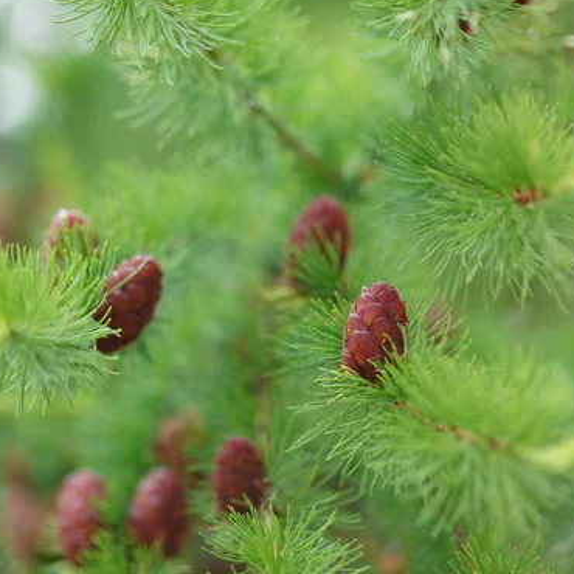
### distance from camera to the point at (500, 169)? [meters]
0.342 m

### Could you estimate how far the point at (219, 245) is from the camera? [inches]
17.8 in

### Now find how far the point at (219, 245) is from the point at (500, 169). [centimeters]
13.6 cm

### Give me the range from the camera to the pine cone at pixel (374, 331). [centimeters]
34.5 cm

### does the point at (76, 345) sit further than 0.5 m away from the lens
no

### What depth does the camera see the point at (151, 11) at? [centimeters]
35.8 cm

